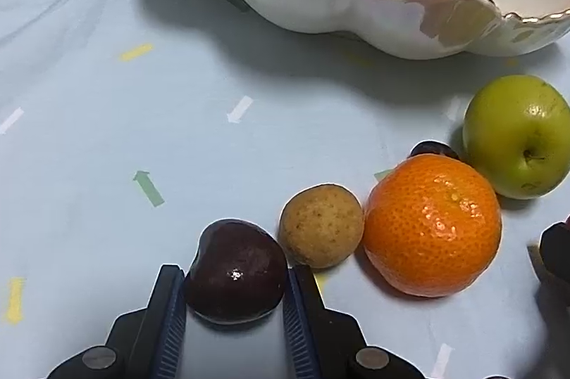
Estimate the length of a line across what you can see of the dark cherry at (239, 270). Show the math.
Real size ~ 2.8 cm
Endpoints: (221, 324), (255, 226)
Apparent size = sqrt((255 - 221)**2 + (324 - 226)**2) = 104 px
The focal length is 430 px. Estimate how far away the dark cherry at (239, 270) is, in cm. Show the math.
Distance from the camera = focal length * real size / apparent size = 430 * 2.8 / 104 = 11.6 cm
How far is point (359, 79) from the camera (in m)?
0.18
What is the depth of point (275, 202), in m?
0.15
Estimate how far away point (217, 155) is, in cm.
15.9
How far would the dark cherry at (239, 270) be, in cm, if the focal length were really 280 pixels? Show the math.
Distance from the camera = focal length * real size / apparent size = 280 * 2.8 / 104 = 7.5 cm
